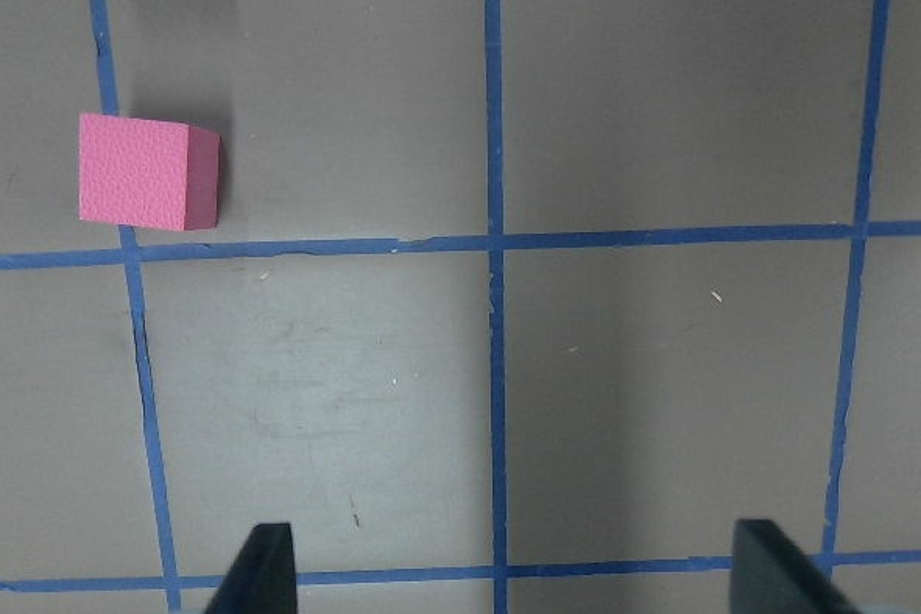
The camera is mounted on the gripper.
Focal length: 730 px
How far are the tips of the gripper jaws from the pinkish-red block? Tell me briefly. 34.4 centimetres in a straight line.
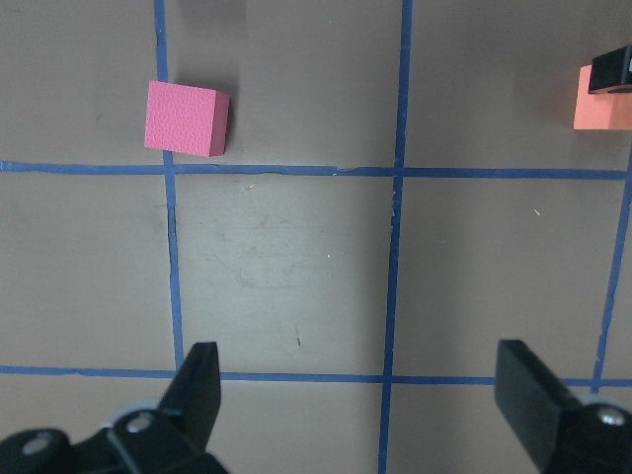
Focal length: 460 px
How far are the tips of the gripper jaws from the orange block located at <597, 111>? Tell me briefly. 40.3 centimetres in a straight line.
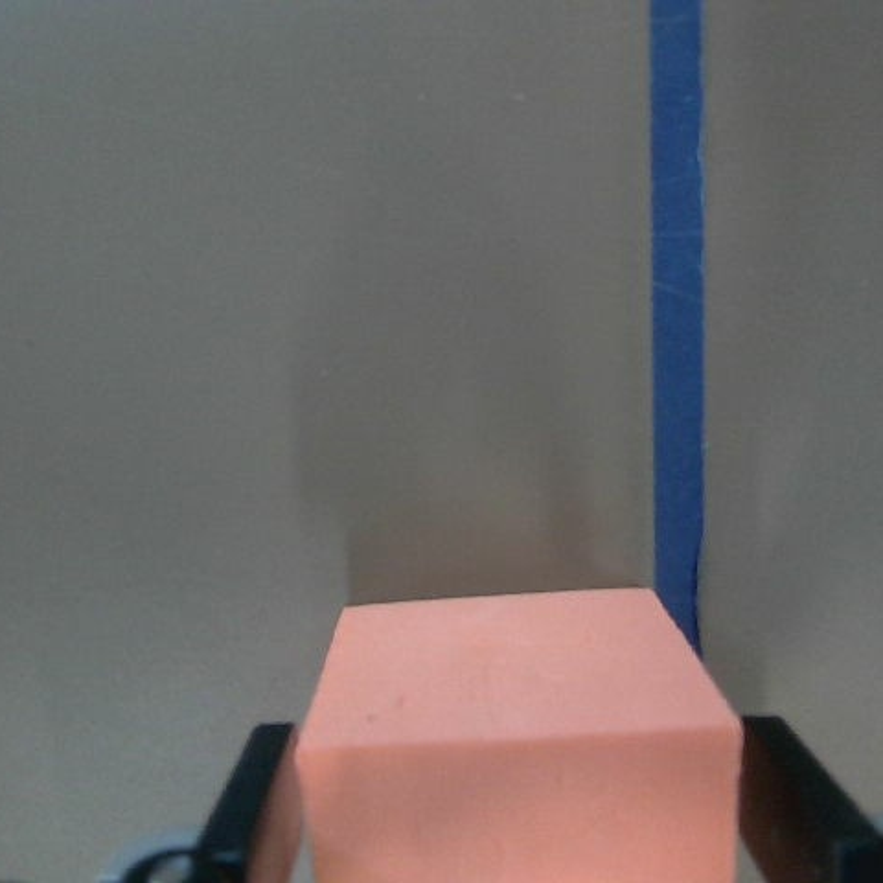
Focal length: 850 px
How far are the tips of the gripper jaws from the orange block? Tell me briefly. 4.7 centimetres in a straight line.
